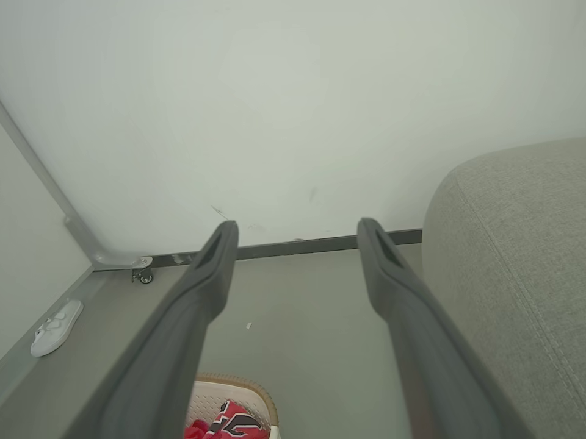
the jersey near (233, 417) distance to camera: 16.9 inches
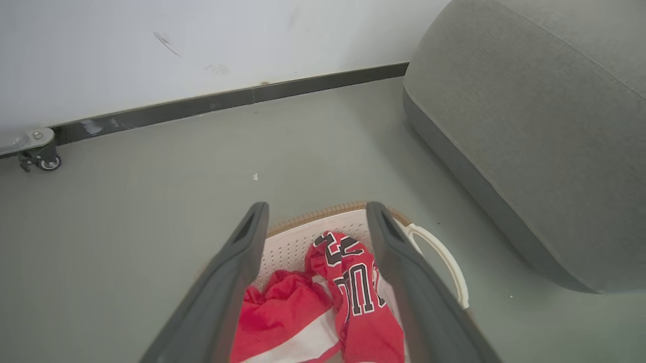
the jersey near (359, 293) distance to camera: 11.6 inches
